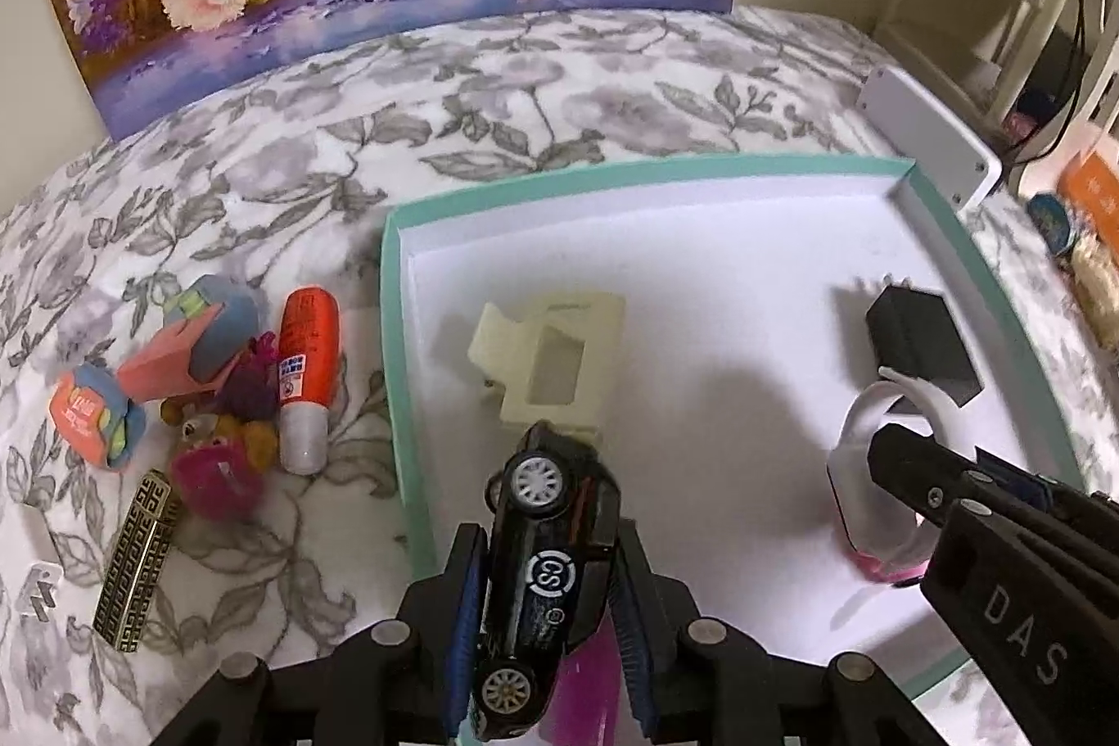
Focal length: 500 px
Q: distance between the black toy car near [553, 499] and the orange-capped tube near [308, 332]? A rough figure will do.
about 132 mm
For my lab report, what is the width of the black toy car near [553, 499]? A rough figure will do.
about 25 mm
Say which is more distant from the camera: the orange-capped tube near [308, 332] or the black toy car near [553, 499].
the orange-capped tube
